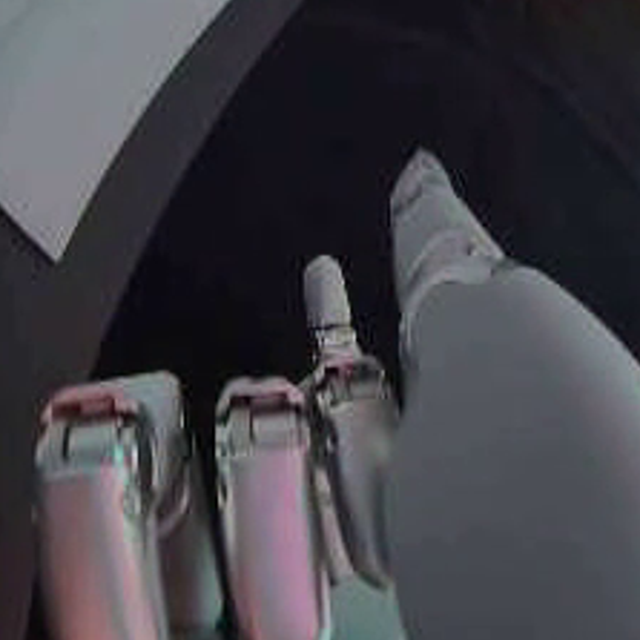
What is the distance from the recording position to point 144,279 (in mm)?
326

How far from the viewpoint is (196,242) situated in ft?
1.102

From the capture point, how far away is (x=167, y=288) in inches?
12.92

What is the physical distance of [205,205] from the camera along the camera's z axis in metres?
0.341

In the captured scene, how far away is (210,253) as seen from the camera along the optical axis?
33.7 cm

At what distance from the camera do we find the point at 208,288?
332mm

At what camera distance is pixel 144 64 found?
218 mm

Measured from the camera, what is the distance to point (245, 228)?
1.126ft

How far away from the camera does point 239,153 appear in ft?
1.153
